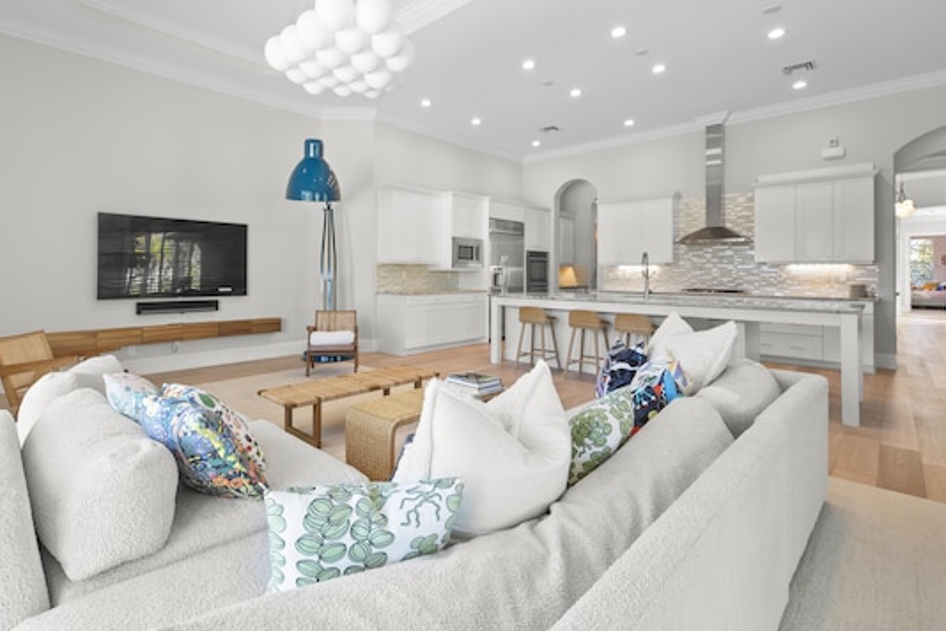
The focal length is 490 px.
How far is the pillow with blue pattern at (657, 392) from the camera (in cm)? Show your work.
Edges: (675, 361), (635, 432)
Real span ≈ 30.5 cm
Apparent span = √((675 − 635)² + (432 − 361)²) = 81 px
Distance = focal length × real span ÷ apparent span = 490 × 30.5 ÷ 81 = 184.5 cm
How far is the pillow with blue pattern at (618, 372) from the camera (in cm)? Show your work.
Edges: (636, 343), (600, 397)
Real span ≈ 32.3 cm
Apparent span = √((636 − 600)² + (397 − 343)²) = 65 px
Distance = focal length × real span ÷ apparent span = 490 × 32.3 ÷ 65 = 243.5 cm
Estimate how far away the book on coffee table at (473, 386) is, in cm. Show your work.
Edges: (444, 379), (503, 389)
Real span ≈ 38.5 cm
Apparent span = √((503 − 444)² + (389 − 379)²) = 60 px
Distance = focal length × real span ÷ apparent span = 490 × 38.5 ÷ 60 = 314.4 cm
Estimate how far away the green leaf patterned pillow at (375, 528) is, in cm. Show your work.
Edges: (267, 541), (453, 529)
Real span ≈ 33.7 cm
Apparent span = √((453 − 267)² + (541 − 529)²) = 186 px
Distance = focal length × real span ÷ apparent span = 490 × 33.7 ÷ 186 = 88.8 cm
